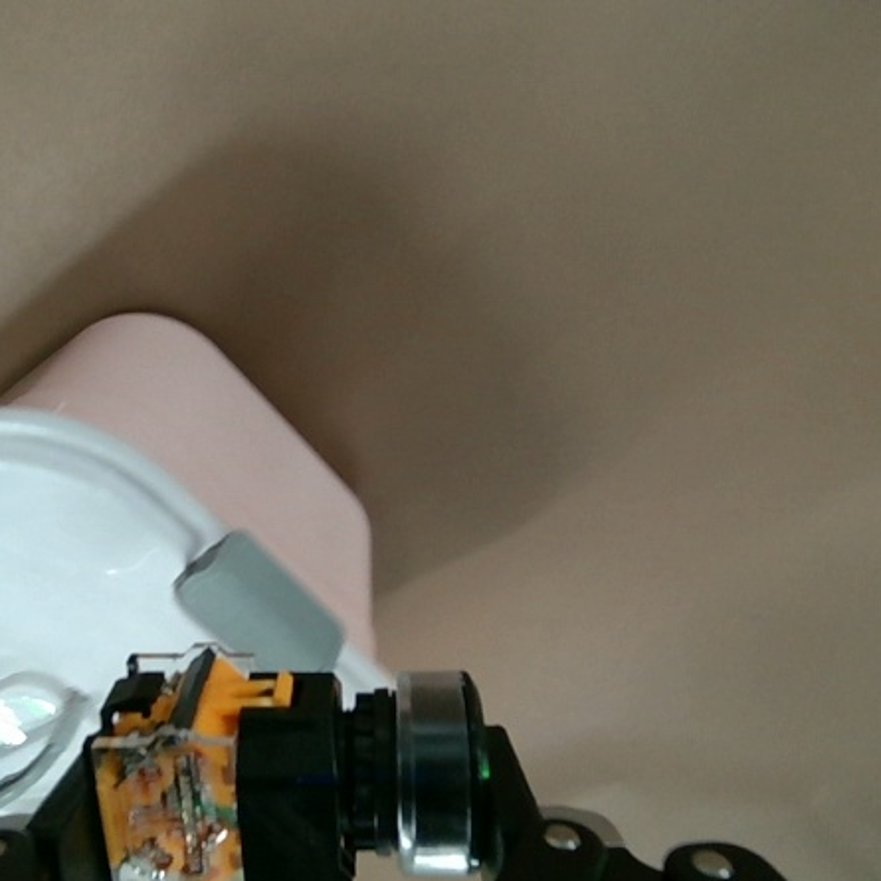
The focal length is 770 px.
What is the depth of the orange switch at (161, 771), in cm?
13.7
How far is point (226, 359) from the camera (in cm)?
37.4
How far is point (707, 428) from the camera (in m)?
0.385
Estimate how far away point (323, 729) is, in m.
0.128
